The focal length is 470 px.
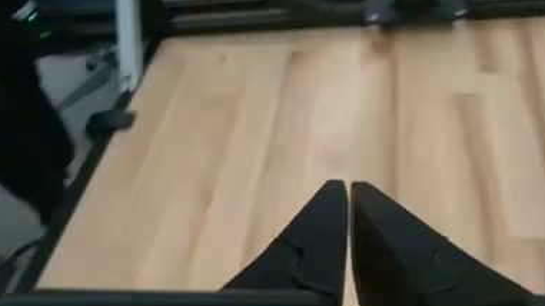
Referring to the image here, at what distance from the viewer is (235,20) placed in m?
0.645

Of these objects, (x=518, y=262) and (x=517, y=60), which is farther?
(x=517, y=60)

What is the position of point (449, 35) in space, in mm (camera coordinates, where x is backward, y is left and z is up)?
(-552, -221, 147)

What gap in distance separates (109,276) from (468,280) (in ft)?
1.428

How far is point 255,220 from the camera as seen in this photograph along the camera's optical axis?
44.9 cm

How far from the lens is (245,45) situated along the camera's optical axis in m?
0.627

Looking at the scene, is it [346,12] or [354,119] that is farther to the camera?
[346,12]

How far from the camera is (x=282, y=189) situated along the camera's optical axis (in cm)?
46.5

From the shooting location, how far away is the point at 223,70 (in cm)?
60.1

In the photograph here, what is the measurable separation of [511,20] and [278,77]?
0.301 m

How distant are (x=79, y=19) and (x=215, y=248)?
1.580 feet

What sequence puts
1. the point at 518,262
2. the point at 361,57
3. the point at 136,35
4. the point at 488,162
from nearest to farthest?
the point at 518,262
the point at 488,162
the point at 361,57
the point at 136,35

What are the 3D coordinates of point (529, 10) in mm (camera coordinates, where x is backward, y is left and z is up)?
(-538, -320, 177)

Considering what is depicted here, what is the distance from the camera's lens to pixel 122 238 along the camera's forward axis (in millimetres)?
473

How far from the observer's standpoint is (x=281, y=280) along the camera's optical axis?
0.205 feet

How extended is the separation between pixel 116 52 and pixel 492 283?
69.7cm

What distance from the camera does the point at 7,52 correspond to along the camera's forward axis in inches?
30.20

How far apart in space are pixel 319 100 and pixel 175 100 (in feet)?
0.601

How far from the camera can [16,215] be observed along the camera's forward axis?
1.620 metres

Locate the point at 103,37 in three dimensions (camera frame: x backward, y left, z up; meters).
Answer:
(-0.697, 0.249, 0.172)

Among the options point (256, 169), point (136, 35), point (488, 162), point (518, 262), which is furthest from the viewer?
point (136, 35)

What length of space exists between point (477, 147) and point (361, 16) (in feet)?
0.800
